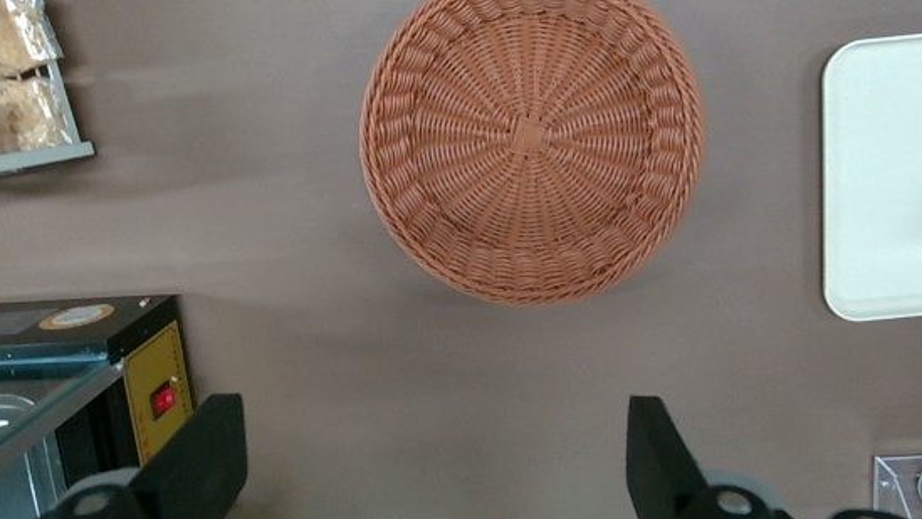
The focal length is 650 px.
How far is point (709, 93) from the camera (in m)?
0.596
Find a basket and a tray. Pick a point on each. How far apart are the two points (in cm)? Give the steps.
Basket: at (531, 138), depth ≈ 59.9 cm
Tray: at (909, 103), depth ≈ 58.8 cm
Offset in the image plane ≈ 34.5 cm
Depth offset = 59.9 − 58.8 = 1.1 cm
Straight-line distance = √(offset in the image plane² + depth offset²) = √(34.5² + 1.1²) = 34.5 cm
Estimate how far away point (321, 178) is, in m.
0.627
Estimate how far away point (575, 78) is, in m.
0.584
